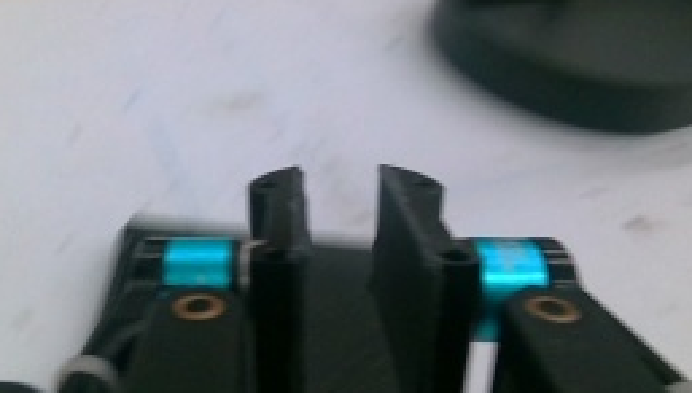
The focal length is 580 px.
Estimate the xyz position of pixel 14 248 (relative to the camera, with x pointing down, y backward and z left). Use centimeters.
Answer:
(1.7, -18.0, 10.8)

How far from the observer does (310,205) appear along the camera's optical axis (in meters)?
0.219

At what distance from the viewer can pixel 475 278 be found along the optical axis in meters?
0.081

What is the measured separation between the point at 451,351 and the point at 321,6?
11.81 inches

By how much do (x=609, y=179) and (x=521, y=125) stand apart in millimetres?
46

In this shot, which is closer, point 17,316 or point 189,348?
point 189,348

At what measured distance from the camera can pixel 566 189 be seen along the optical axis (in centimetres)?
25.7

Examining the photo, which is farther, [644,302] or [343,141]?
[343,141]

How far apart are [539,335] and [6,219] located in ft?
0.594

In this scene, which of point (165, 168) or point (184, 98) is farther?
point (184, 98)

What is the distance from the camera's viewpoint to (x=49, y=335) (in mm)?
161

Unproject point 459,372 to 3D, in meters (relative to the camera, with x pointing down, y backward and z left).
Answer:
(0.025, -0.085, -0.016)

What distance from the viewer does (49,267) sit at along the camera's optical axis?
177 millimetres

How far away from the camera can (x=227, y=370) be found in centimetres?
6.0

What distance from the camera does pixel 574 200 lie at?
0.252 meters

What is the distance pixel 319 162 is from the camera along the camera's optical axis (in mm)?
239

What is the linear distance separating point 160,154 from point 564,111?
188mm

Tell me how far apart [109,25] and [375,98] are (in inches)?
5.63

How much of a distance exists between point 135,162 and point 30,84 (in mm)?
72

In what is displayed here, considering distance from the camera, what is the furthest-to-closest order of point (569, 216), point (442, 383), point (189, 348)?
point (569, 216), point (442, 383), point (189, 348)

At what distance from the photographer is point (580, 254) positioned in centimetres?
22.7

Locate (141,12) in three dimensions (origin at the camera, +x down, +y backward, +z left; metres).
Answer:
(-0.100, -0.308, 0.111)

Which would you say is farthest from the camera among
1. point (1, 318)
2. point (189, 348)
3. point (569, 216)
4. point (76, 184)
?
point (569, 216)
